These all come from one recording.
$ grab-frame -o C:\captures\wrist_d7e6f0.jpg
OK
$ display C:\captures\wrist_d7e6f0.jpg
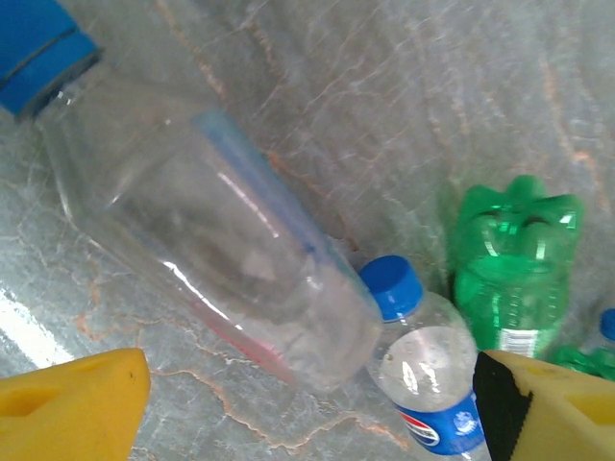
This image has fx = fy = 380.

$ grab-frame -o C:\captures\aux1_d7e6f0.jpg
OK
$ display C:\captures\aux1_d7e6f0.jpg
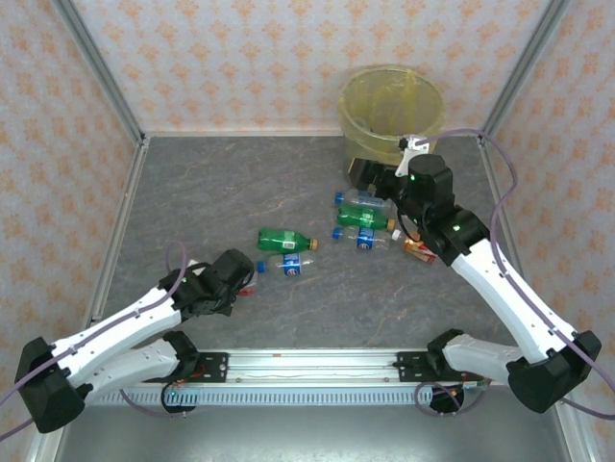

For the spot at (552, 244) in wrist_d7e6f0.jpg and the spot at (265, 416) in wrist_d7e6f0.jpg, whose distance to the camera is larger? The spot at (265, 416) in wrist_d7e6f0.jpg.
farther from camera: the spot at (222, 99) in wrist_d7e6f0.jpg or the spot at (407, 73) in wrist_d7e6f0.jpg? The spot at (407, 73) in wrist_d7e6f0.jpg.
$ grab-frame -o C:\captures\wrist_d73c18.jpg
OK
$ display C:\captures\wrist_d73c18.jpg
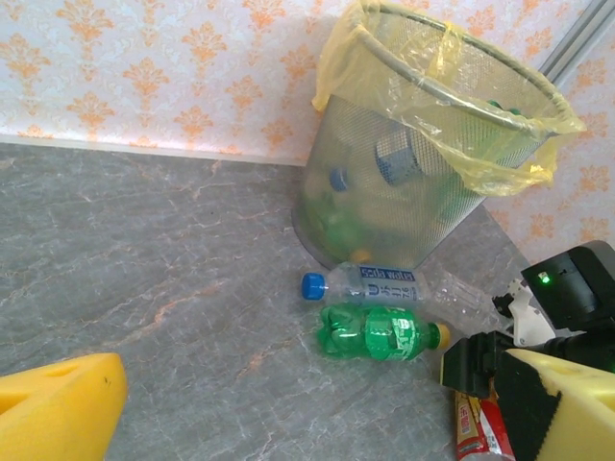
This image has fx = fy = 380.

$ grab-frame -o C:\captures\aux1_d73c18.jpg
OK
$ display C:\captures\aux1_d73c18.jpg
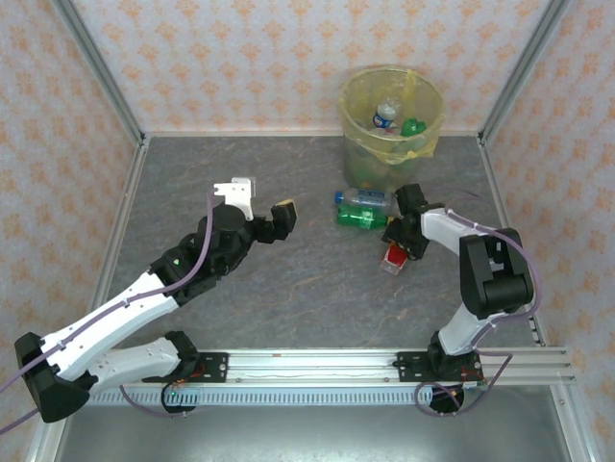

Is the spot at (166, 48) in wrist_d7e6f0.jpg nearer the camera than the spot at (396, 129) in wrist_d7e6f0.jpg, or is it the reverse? The spot at (166, 48) in wrist_d7e6f0.jpg.
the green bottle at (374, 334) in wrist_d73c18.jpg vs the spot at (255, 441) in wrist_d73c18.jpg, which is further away The green bottle at (374, 334) in wrist_d73c18.jpg.
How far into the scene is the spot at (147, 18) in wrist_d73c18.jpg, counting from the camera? 47.4 cm.
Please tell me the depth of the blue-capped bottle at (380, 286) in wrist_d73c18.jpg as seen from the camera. 45.3 cm.
